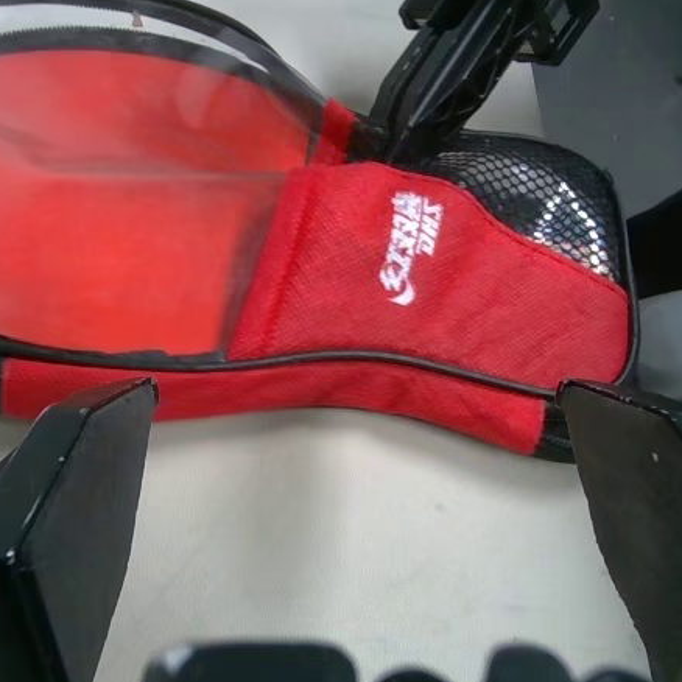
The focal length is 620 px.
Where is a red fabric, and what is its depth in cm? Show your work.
Pixel: (491, 414)
Edges: (1, 376), (542, 414)
Size in pixels = √((542 − 1)² + (414 − 376)²) = 542 px
Actual size ≈ 14.5 cm
Depth = focal length × actual size ÷ size in pixels = 620 × 14.5 ÷ 542 = 16.6 cm
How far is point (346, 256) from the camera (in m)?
0.189
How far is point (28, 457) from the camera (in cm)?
6.9
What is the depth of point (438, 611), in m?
0.159
